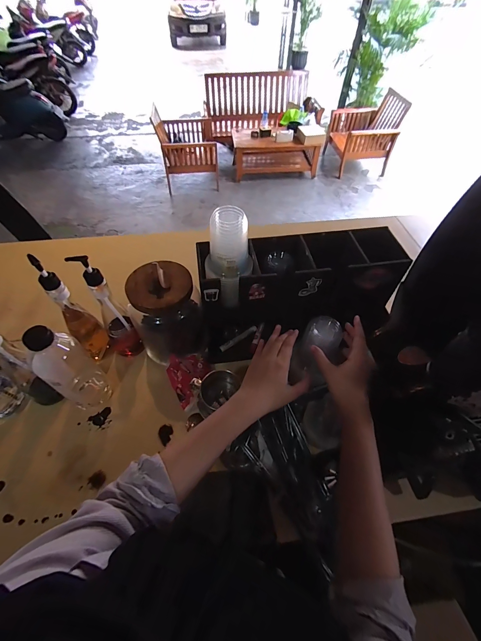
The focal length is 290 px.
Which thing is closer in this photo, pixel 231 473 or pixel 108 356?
pixel 231 473

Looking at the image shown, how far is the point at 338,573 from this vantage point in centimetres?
35.7

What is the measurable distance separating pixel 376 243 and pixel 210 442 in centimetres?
49.3

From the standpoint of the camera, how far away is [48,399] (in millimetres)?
589

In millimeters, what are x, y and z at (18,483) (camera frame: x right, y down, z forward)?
(-407, 299, 531)

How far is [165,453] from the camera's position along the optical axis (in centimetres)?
43.5

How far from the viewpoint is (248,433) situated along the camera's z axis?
57.7cm

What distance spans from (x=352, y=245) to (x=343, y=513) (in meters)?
0.47

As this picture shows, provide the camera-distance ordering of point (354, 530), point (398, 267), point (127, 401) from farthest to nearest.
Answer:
point (127, 401) → point (398, 267) → point (354, 530)

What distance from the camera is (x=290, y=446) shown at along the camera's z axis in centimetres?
55.2

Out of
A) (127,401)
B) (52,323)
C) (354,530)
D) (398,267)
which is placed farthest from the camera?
(52,323)

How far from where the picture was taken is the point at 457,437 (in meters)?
0.37

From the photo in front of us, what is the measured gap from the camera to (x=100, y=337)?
2.175ft

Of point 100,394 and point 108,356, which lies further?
point 108,356

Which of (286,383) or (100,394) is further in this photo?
(100,394)

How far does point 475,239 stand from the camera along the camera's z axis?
44.2 cm

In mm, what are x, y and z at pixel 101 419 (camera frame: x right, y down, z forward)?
(-292, 208, 609)

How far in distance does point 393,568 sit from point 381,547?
27 mm

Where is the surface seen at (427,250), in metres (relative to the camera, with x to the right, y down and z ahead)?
(0.345, -0.129, 0.536)

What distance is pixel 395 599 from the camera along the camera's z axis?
33.1 cm

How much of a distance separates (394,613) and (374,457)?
15.7 cm

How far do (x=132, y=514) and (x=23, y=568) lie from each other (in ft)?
0.41

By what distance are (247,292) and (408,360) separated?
29.3 centimetres
